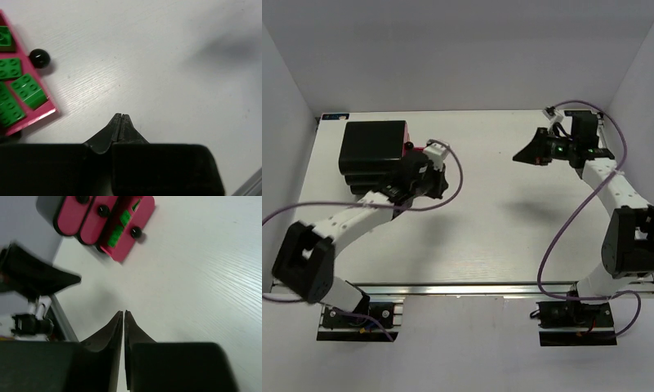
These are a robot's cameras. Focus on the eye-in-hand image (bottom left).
depth to the open drawer at (146, 210) - 15.5 inches
measured depth of the spot at pixel (213, 290) - 11.4 inches
farther one between the spot at pixel (246, 367) and the spot at pixel (152, 223) - the spot at pixel (152, 223)
farther target (the spot at pixel (38, 221), the spot at pixel (231, 344)) - the spot at pixel (38, 221)
